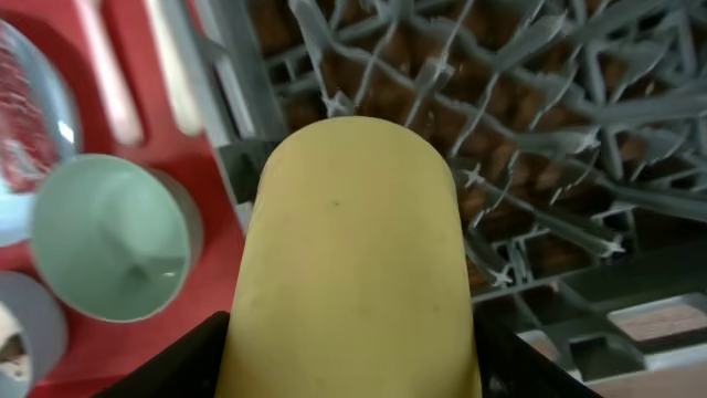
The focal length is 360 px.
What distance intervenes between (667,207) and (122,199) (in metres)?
0.382

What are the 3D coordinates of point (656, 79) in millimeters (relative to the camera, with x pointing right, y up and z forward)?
(191, 74, 221)

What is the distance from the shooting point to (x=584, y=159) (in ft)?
0.731

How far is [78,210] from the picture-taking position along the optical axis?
27.0 centimetres

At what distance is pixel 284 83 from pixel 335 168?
0.591 feet

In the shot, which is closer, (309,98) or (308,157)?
(308,157)

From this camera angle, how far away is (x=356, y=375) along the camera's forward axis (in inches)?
2.58

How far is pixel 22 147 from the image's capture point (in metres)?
0.268

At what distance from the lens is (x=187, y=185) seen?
0.912 feet

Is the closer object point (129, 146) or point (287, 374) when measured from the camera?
point (287, 374)

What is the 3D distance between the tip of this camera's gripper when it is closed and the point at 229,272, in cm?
21.5

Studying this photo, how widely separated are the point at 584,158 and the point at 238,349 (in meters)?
0.232

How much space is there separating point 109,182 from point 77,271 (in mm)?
71

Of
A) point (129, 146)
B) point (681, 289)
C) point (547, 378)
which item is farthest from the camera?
point (129, 146)

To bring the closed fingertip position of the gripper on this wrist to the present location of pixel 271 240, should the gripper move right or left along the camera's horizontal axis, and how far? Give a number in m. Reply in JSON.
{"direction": "left", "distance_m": 0.019}

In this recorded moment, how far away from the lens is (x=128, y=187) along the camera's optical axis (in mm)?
276

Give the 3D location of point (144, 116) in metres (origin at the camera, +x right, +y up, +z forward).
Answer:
(-0.157, 0.062, 0.272)

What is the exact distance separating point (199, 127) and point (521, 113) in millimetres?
229

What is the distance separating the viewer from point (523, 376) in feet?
0.216

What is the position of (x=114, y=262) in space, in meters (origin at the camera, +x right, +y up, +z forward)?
(-0.190, -0.052, 0.286)

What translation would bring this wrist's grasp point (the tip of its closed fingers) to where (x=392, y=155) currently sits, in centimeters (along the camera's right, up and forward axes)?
(1.2, 4.6, 0.3)

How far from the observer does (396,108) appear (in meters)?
0.252

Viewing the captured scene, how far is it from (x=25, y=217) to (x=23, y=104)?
94 mm

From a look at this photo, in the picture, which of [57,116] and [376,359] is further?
[57,116]

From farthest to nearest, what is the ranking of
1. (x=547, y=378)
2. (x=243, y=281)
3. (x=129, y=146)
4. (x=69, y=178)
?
(x=129, y=146) > (x=69, y=178) > (x=243, y=281) > (x=547, y=378)

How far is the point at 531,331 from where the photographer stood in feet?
0.684

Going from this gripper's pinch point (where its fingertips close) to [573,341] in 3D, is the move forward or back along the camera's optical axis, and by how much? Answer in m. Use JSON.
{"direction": "forward", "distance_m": 0.098}
